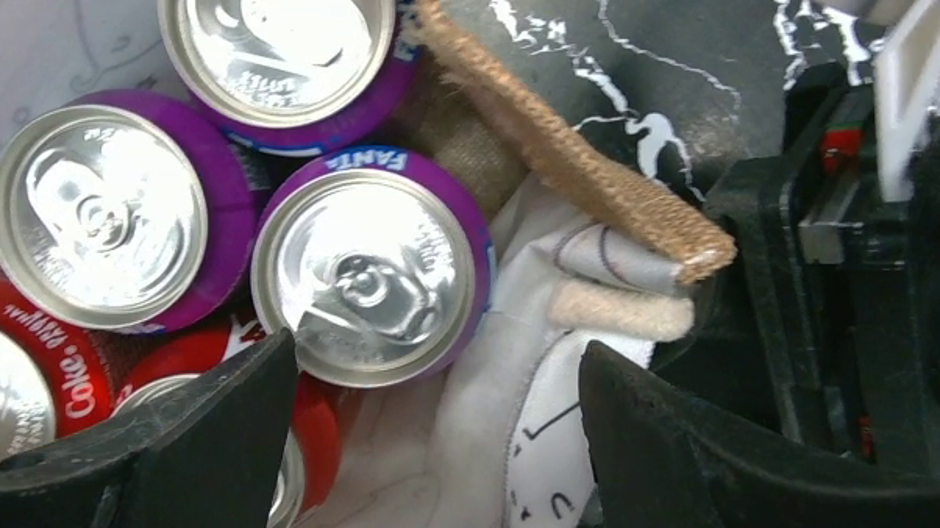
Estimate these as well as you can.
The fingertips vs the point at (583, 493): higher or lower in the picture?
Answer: The fingertips are higher in the picture.
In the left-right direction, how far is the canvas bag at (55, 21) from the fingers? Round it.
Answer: Something like 0.09 m left.
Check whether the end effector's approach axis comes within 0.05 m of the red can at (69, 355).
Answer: no
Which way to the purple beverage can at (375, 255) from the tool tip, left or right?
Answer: Going by the photo, left.
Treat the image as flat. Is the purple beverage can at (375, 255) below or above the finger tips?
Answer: The purple beverage can at (375, 255) appears above the finger tips in the image.
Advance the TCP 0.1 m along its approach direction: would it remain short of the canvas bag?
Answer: no
